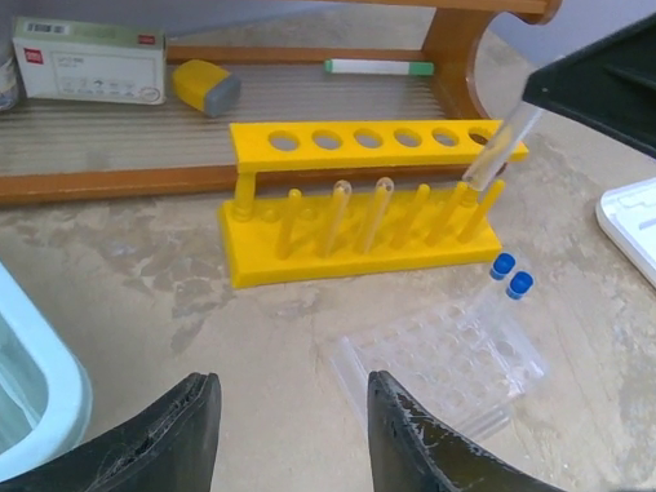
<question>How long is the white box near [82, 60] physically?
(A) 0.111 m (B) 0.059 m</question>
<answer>(A)</answer>
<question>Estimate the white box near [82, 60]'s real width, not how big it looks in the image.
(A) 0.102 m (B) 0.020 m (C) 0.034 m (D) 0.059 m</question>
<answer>(D)</answer>
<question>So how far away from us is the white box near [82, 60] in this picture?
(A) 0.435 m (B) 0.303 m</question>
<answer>(A)</answer>
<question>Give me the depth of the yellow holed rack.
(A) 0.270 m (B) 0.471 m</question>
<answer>(B)</answer>
